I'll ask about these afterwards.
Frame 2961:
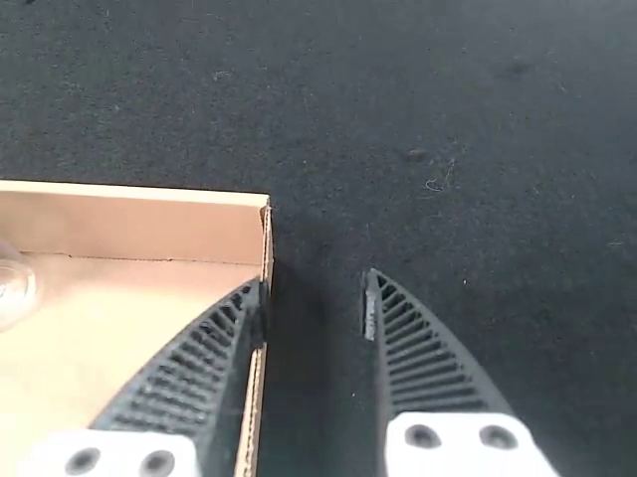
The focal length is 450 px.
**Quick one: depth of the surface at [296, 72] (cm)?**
29.8

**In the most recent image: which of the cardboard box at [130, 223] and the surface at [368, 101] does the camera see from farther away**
surface at [368, 101]

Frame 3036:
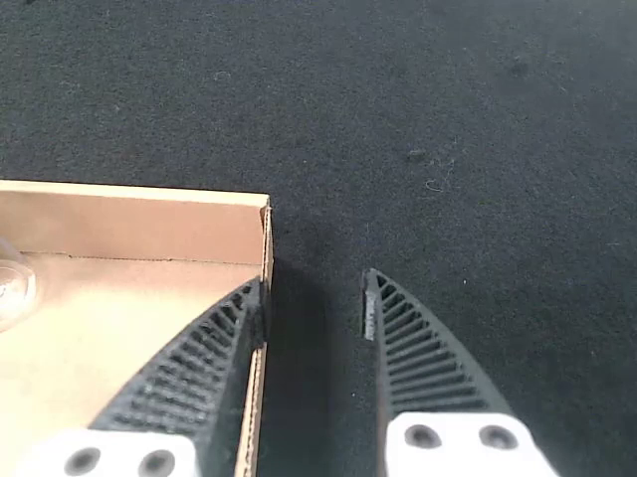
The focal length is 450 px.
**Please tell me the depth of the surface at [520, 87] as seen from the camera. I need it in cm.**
28.7

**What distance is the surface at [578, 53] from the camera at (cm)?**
30.3

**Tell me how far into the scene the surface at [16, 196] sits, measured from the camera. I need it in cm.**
18.7

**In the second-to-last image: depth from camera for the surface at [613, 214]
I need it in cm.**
23.8

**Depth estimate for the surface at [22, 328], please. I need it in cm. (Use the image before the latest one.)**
20.9

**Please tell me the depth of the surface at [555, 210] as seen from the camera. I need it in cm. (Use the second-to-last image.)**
24.0

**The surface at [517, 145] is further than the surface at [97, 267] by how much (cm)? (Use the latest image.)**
3.9

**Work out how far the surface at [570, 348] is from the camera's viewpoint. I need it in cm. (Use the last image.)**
20.3

